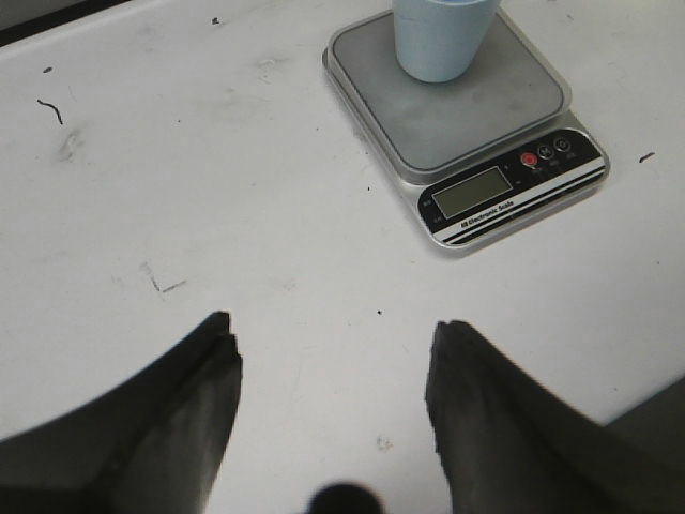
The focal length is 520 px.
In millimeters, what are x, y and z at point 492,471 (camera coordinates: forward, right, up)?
(88, 25, -40)

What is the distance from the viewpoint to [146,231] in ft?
1.258

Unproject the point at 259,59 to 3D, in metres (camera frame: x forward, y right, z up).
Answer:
(0.453, -0.072, 0.149)

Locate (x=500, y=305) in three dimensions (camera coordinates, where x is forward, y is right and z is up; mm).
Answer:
(356, 106, -49)

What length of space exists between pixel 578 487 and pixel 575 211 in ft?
1.158

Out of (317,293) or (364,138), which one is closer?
(317,293)

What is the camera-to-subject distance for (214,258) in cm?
37.4

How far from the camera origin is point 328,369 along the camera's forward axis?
13.37 inches

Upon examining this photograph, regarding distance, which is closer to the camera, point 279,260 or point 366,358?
point 366,358

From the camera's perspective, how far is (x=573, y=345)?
34.4cm

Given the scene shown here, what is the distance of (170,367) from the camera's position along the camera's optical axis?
92 millimetres

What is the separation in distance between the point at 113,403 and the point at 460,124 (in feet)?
1.102

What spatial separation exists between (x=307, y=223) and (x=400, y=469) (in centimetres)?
17.5

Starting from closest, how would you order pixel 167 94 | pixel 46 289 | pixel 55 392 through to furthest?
1. pixel 55 392
2. pixel 46 289
3. pixel 167 94

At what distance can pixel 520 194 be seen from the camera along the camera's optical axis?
37.0cm

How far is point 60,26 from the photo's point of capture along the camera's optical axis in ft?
1.544

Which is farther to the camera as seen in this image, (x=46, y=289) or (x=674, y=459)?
(x=46, y=289)

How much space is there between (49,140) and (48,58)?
0.088 metres

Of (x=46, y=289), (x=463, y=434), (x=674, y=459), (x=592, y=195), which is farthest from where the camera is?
(x=592, y=195)

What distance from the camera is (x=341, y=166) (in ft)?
1.329

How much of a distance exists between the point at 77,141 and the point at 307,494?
1.027ft

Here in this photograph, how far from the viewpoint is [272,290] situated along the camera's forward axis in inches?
14.29

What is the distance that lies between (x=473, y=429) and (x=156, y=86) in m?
0.420
